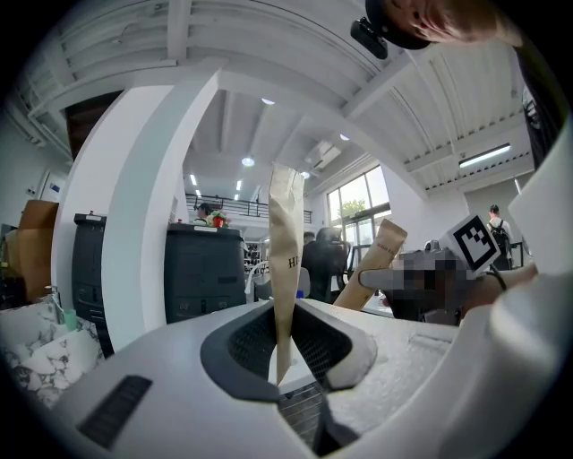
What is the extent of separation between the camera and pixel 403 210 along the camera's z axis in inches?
143.16

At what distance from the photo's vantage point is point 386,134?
1.626 metres

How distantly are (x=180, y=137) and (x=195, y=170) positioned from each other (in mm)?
6434

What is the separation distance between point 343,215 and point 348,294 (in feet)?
22.608

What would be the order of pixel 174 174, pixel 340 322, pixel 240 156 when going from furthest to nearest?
pixel 240 156 > pixel 174 174 > pixel 340 322

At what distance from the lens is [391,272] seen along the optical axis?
144mm

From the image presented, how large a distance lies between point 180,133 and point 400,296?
1023mm

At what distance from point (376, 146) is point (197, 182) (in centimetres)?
696.9

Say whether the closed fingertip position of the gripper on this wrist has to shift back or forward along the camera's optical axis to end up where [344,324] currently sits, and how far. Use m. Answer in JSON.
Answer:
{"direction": "back", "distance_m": 0.045}

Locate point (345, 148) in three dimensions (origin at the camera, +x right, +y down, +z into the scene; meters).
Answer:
(2.651, -3.743, 5.220)

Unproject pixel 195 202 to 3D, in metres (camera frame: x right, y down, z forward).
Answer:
(-4.222, -1.379, 5.552)

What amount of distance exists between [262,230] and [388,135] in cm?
608.5

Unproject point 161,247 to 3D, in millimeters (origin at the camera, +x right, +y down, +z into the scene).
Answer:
(-636, 83, 544)

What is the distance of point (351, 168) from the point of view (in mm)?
5215

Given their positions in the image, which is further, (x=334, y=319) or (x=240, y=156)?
(x=240, y=156)

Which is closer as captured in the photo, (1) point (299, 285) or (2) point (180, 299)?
(2) point (180, 299)

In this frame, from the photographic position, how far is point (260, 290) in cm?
101.9

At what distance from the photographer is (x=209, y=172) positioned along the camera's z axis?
557.9 cm

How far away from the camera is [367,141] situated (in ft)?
5.145

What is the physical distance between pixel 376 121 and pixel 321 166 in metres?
4.994

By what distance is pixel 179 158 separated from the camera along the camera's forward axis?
0.608 meters

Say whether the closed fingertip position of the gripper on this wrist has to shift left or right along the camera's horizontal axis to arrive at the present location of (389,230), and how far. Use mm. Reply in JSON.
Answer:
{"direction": "right", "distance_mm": 146}

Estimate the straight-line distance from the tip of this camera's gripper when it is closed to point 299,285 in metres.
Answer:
0.961

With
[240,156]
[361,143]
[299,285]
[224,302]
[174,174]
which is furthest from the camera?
[240,156]

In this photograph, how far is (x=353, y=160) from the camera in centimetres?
484.6

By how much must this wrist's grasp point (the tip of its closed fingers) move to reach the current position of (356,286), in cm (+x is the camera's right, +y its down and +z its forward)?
(10.0, 3.1, 7.5)
